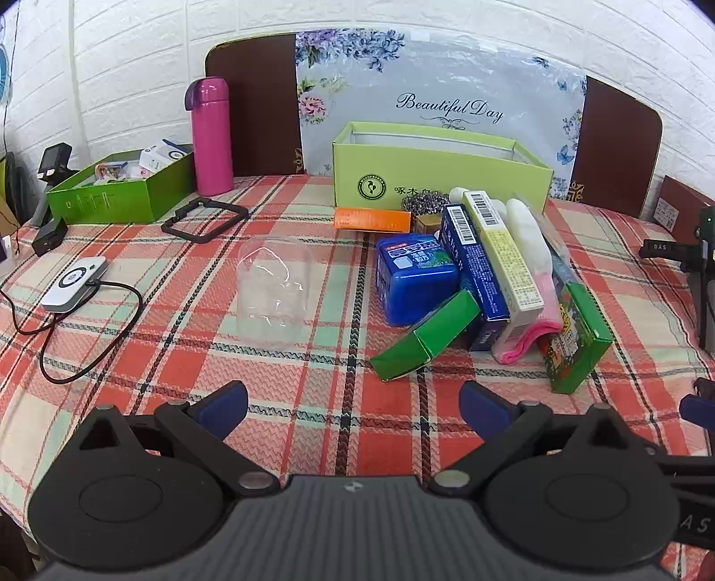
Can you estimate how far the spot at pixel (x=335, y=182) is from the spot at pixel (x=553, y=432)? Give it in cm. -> The segment joining the spot at pixel (x=553, y=432) and the spot at pixel (x=335, y=182) has a length of 38 centimeters.
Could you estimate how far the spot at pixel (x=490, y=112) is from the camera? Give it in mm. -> In camera coordinates, the spot at pixel (x=490, y=112) has a depth of 436 millimeters.
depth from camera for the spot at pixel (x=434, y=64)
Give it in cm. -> Seen from the camera, the spot at pixel (x=434, y=64) lies at a depth of 40 centimeters.
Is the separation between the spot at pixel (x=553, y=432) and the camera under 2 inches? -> Nope
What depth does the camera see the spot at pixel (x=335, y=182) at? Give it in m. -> The distance between the lens and the spot at pixel (x=335, y=182) is 0.39 meters.
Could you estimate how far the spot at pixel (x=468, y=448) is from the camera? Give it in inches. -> Looking through the camera, the spot at pixel (x=468, y=448) is about 7 inches away.
